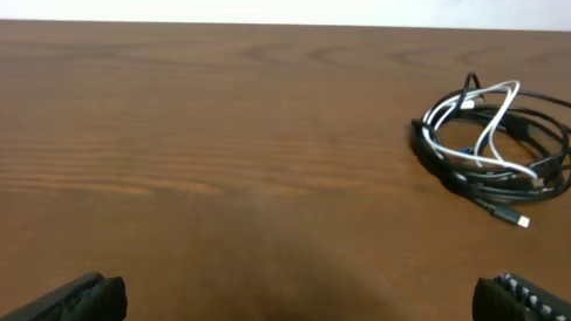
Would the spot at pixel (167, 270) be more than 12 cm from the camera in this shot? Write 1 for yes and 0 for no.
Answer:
1
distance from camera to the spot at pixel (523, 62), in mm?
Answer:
Roughly 510 mm from the viewpoint.
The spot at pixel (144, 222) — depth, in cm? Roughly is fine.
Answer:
Roughly 30 cm.
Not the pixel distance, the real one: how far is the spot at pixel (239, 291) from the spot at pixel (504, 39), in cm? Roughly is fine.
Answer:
About 55 cm apart.
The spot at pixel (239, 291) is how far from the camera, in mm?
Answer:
Roughly 256 mm from the viewpoint.
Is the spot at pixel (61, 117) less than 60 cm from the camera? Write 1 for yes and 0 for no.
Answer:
1
